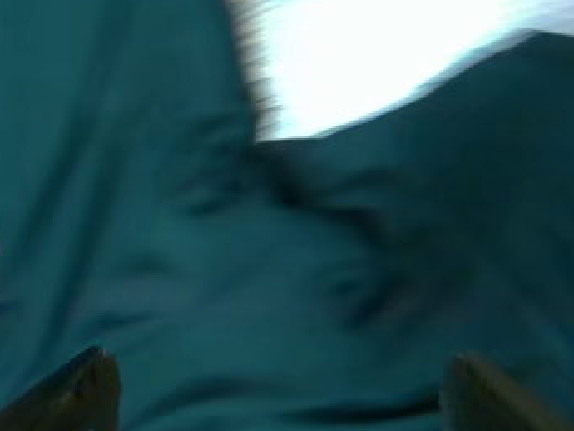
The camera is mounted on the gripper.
camera range to the garment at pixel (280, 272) ... 0.32 meters
